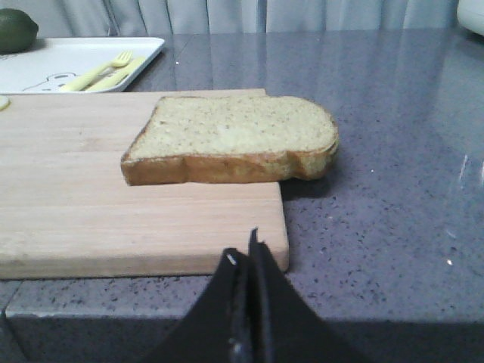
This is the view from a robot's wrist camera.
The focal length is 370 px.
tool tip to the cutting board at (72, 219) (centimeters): 14.0
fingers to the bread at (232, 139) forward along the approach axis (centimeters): 14.8
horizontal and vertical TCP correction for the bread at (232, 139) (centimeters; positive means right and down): (-0.9, -0.3)
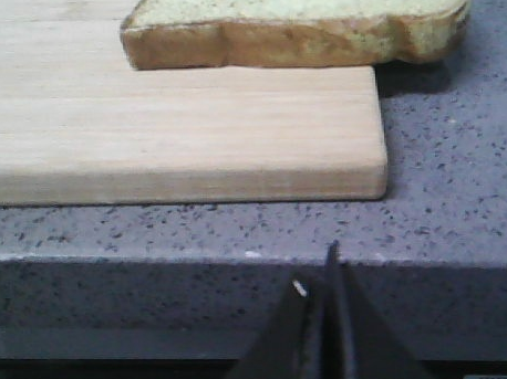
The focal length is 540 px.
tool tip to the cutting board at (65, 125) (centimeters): 12.9
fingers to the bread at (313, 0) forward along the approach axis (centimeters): 14.0
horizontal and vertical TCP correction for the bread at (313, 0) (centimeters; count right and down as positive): (-0.3, -5.4)
